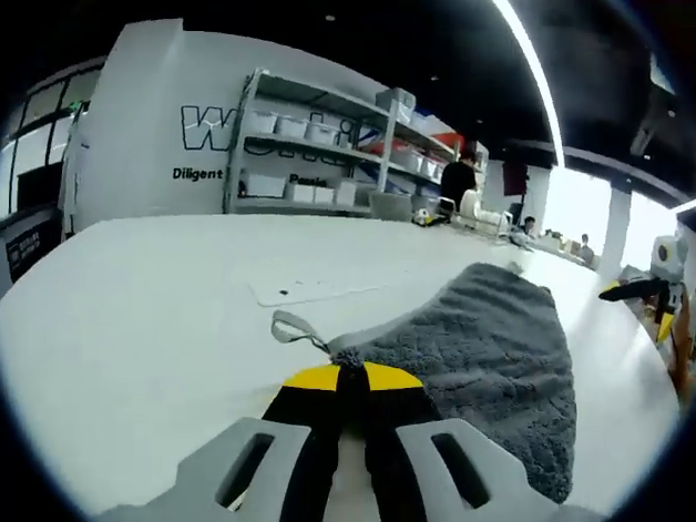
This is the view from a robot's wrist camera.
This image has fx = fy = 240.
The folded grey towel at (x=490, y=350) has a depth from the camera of 0.15 m.
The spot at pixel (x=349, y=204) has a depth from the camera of 2.53 m.
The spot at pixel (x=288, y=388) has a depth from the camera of 0.08 m.
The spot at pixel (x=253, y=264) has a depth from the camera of 0.32 m.
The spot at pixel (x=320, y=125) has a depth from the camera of 2.00 m.
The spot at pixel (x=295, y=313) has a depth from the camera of 0.22 m.
